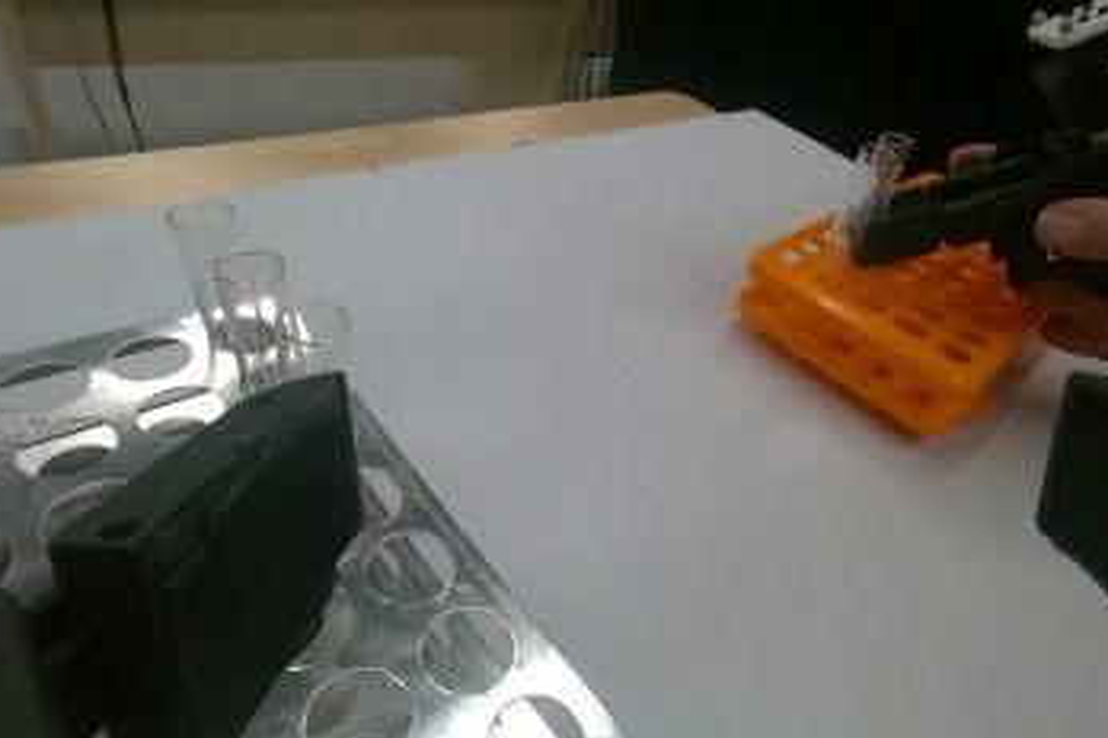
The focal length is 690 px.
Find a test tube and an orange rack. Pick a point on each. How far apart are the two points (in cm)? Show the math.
Test tube: at (247, 269), depth ≈ 16.3 cm
Orange rack: at (911, 327), depth ≈ 33.1 cm
Offset across the image ≈ 22.8 cm
Depth offset = 33.1 - 16.3 = 16.8 cm
Total distance = √(offset across the image² + depth offset²) = √(22.8² + 16.8²) = 28.3 cm
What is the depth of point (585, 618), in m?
0.230
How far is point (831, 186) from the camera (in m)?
0.565
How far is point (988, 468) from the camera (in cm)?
33.4
